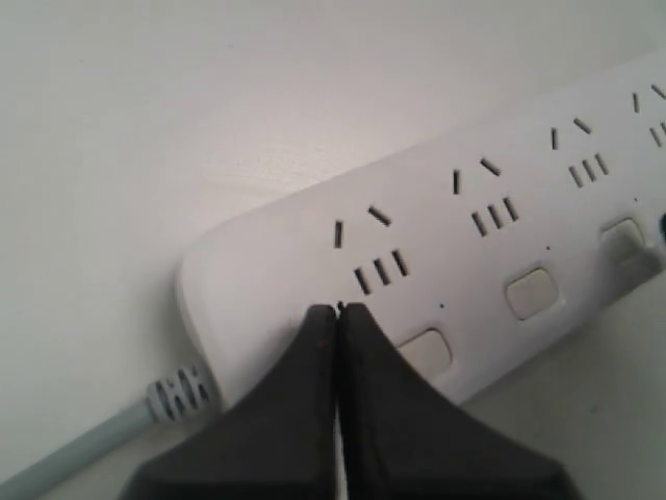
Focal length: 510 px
From this vantage point, how far off is the switches at (535, 293)? Use a full sentence. Seen from the camera, the switches at (535, 293) lies at a depth of 16.0cm.
How far apart, point to point, are point (388, 77) and the ribbed collar at (182, 397)? Use a full sentence. Measured point to point, point (388, 77) and the ribbed collar at (182, 397) are 13.1cm apart.
Let me know the depth of point (492, 290). Use a full sentence. Seen from the camera, point (492, 290) lies at a depth of 15.5cm.
If you measured straight from point (378, 178) to the switches at (535, 293) with a ruler, what would you get? Use a full sentence. The switches at (535, 293) lies at a distance from point (378, 178) of about 6.1cm.
Which is nearer to us in this shot, point (604, 199) or the ribbed collar at (182, 397)? Use a full sentence. Of the two, point (604, 199) and the ribbed collar at (182, 397), the one nearest the camera is the ribbed collar at (182, 397).
From the camera, how far is point (266, 81)? Use a full sentence. The depth of point (266, 81) is 17.6cm.
How far off is point (378, 178) from whoever took this picture? Use a full sentence. The distance between the lens and point (378, 178) is 15.3cm.
how far is it point (604, 199) to point (440, 123)
Use a full sentence. A string stretched from point (604, 199) to point (440, 123) would measure 6.3cm.
